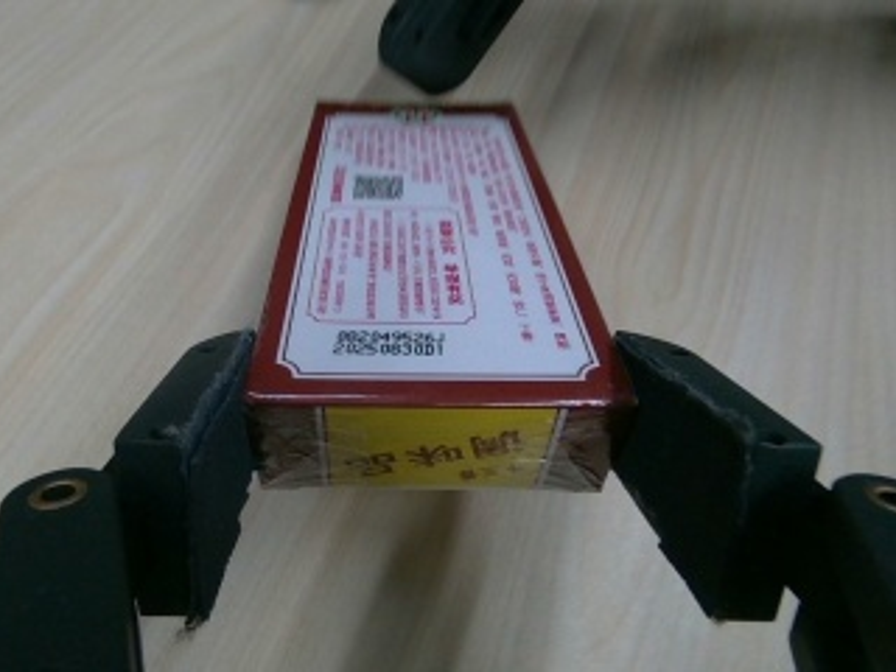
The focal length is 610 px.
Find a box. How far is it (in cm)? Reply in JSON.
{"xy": [441, 382], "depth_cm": 7.8}
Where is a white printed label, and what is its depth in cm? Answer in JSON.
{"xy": [432, 301], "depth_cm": 8.9}
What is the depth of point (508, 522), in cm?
14.1
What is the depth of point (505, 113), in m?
0.168
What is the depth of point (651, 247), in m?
0.183
